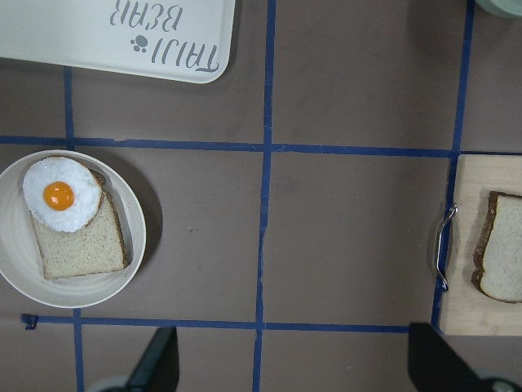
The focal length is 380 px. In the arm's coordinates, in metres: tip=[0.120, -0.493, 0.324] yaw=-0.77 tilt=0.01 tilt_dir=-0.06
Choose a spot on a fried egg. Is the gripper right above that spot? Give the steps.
Fried egg: at (62, 191)
Spot straight below the gripper: (269, 215)
Offset right in the image ≈ -0.247 m
Offset up in the image ≈ 0.039 m
Image right, in the arm's axes = (cos(yaw), sin(yaw)) = (cos(-0.77), sin(-0.77)) = (0.718, -0.696)
Image up, in the arm's axes = (-sin(yaw), cos(yaw)) = (0.696, 0.718)
Move = offset right × image right + offset up × image up = -0.247 × (0.718, -0.696) + 0.039 × (0.696, 0.718) = (-0.150, 0.200) m
Goal = tip + move = (0.120, -0.493) + (-0.150, 0.200) = (-0.030, -0.293) m
Distance to move = √((-0.150)² + 0.200²) = 0.250 m
Lined up (within 0.02 m)? 0.250 ≥ 0.02, so no
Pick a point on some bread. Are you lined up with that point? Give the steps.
Bread: at (497, 257)
Spot straight below the gripper: (269, 215)
Offset right in the image ≈ 0.284 m
Offset up in the image ≈ -0.057 m
Image right, in the arm's axes = (cos(yaw), sin(yaw)) = (cos(-0.77), sin(-0.77)) = (0.718, -0.696)
Image up, in the arm's axes = (-sin(yaw), cos(yaw)) = (0.696, 0.718)
Move = offset right × image right + offset up × image up = 0.284 × (0.718, -0.696) + (-0.057) × (0.696, 0.718) = (0.164, -0.239) m
Goal = tip + move = (0.120, -0.493) + (0.164, -0.239) = (0.284, -0.732) m
Distance to move = √(0.164² + (-0.239)²) = 0.290 m
Lined up (within 0.02 m)? 0.290 ≥ 0.02, so no
